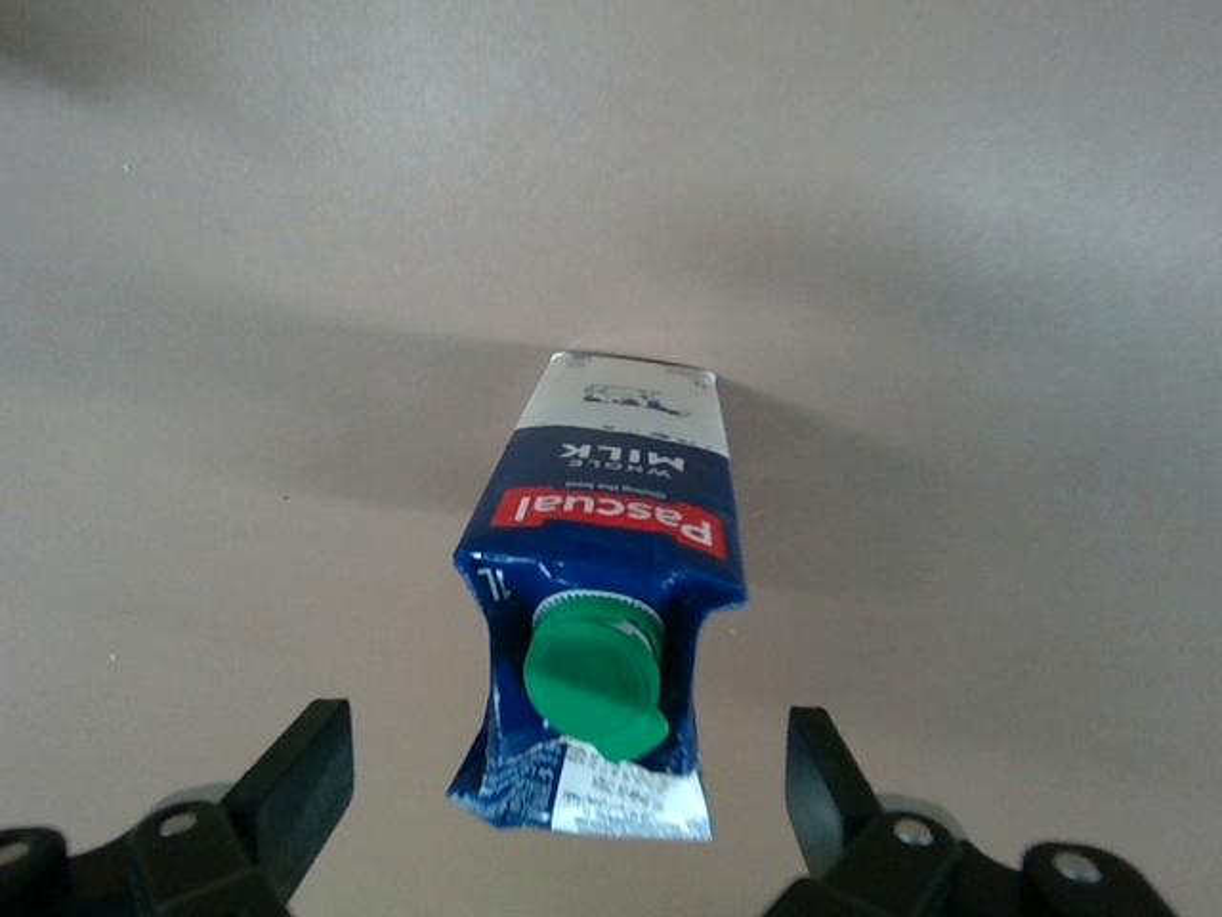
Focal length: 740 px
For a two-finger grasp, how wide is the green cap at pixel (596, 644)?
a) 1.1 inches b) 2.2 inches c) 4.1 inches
a) 1.1 inches
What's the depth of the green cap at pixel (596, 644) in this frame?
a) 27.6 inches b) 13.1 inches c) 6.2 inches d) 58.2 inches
c) 6.2 inches
